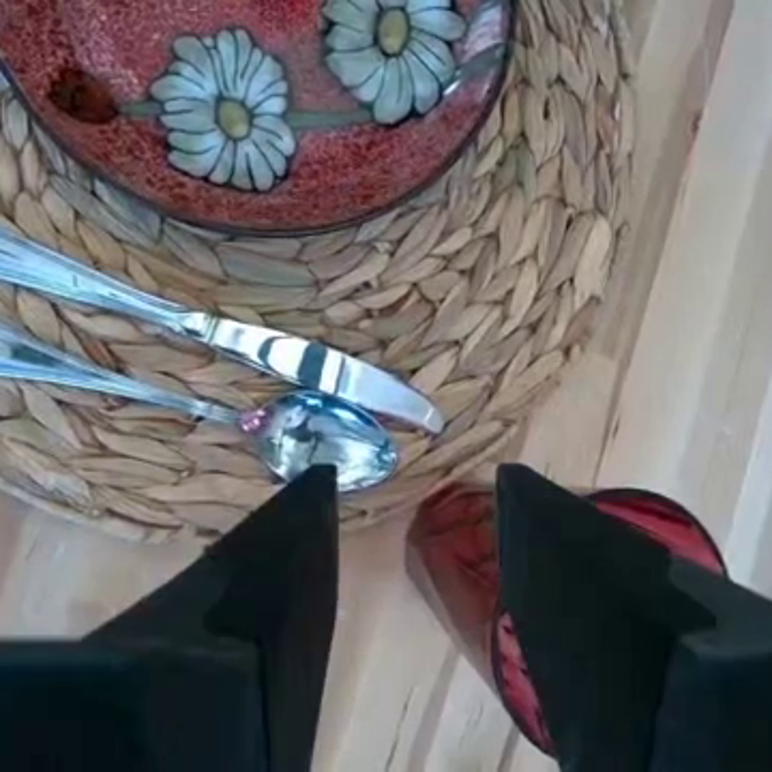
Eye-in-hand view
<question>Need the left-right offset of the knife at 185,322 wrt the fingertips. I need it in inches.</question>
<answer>3.1 inches left.</answer>
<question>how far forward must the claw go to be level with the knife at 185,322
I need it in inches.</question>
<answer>That'd be 6.8 inches.</answer>
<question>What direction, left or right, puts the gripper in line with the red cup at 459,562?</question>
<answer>Right, that's it.</answer>
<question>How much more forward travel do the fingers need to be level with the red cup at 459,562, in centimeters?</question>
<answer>Approximately 11.6 centimeters.</answer>
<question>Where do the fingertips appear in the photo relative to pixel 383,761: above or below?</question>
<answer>In the photo, the fingertips are above pixel 383,761.</answer>
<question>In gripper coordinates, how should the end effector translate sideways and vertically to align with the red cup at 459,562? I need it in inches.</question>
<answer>It's 1.1 inches right and 3.6 inches down.</answer>
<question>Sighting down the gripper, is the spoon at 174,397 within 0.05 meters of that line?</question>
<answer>No.</answer>
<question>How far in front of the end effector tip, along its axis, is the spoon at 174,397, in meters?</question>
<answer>About 0.164 meters, forward only.</answer>
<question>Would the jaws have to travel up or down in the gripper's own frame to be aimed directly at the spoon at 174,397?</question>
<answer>Go down.</answer>
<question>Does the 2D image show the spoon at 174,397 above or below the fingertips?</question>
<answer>The spoon at 174,397 appears above the fingertips in the 2D image.</answer>
